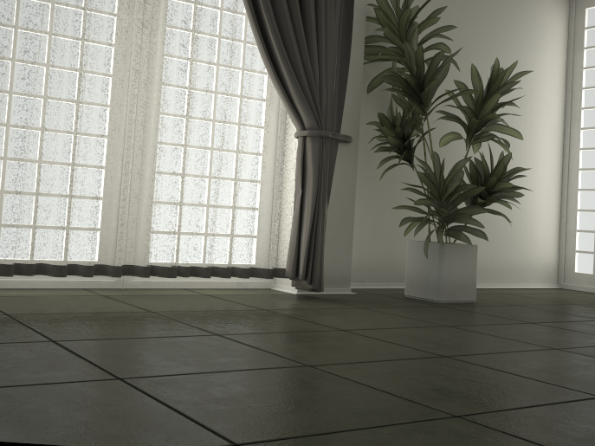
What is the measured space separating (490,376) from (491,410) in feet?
1.54

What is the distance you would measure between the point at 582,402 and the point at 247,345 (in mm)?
1099

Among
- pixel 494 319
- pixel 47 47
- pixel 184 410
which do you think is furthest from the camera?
pixel 494 319

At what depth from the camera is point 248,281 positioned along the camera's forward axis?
15.4 ft

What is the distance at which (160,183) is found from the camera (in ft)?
13.3

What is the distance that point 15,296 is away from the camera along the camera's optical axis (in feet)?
11.8

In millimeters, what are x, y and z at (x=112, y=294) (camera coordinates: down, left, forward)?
(365, 955, 3964)

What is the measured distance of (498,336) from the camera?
333 cm

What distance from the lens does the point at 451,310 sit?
13.9 feet

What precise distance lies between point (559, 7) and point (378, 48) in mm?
2287

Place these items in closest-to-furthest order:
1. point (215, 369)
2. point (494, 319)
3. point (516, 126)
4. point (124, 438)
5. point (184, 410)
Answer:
point (124, 438), point (184, 410), point (215, 369), point (494, 319), point (516, 126)

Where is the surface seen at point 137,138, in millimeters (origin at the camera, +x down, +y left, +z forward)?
(-438, 836, 3959)

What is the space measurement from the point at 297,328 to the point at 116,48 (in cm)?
176

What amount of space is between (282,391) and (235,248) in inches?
91.9

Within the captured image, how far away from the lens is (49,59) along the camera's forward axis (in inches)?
143

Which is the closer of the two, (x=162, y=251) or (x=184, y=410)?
(x=184, y=410)

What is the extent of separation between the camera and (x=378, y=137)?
4.83 metres

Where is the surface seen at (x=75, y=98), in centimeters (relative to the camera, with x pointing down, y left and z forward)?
(-61, 108, 367)

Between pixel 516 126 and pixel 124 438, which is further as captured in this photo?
pixel 516 126

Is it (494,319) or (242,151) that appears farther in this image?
(242,151)

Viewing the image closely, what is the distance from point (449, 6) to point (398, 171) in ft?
4.38

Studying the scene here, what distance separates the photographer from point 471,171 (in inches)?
187

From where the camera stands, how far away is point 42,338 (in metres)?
2.57
